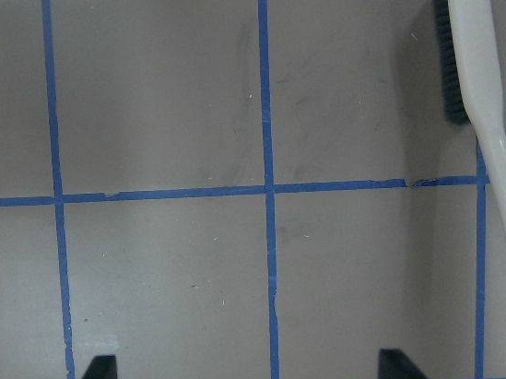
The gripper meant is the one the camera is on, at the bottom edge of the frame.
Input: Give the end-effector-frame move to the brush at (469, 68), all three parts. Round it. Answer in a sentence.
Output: The move that takes the tool tip to the brush at (469, 68), in its own frame, is 24 centimetres right, 17 centimetres up and 28 centimetres forward.
